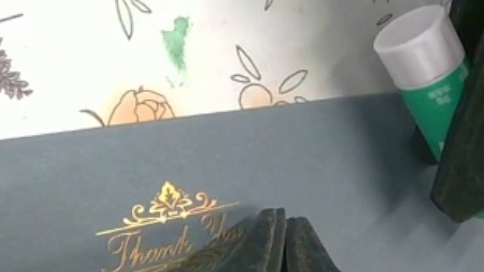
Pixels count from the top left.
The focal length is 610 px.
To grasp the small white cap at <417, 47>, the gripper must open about 0.019 meters.
